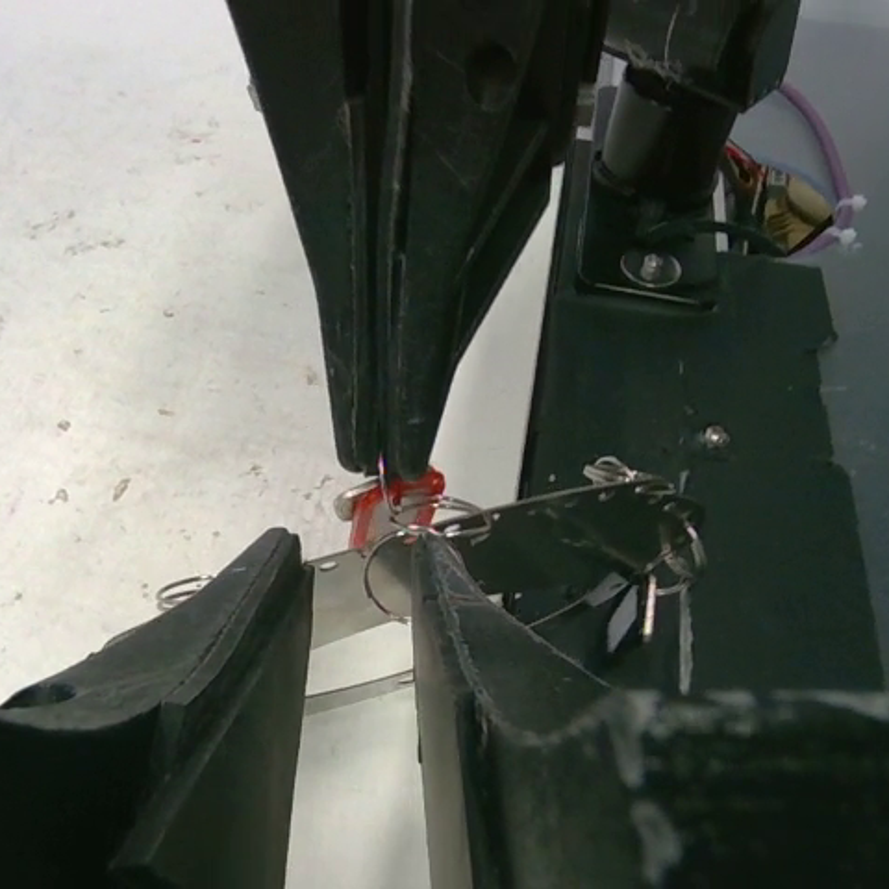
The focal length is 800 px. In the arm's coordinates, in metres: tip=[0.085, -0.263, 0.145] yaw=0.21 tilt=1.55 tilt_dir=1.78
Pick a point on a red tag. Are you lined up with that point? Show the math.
Red tag: pixel (417, 491)
Spot straight below the gripper: (343, 773)
Offset right in the picture ≈ 0.013 m
Offset up in the picture ≈ 0.022 m
Picture right, in the arm's axes = (cos(yaw), sin(yaw)) = (cos(0.21), sin(0.21)) = (0.978, 0.208)
Picture up, in the arm's axes = (-sin(yaw), cos(yaw)) = (-0.208, 0.978)
Move = offset right × picture right + offset up × picture up = 0.013 × (0.978, 0.208) + 0.022 × (-0.208, 0.978) = (0.008, 0.024) m
New position = tip + move = (0.085, -0.263) + (0.008, 0.024) = (0.093, -0.239) m
Length of the move = √(0.008² + 0.024²) = 0.025 m
Lined up (within 0.02 m)? 0.025 ≥ 0.02, so no
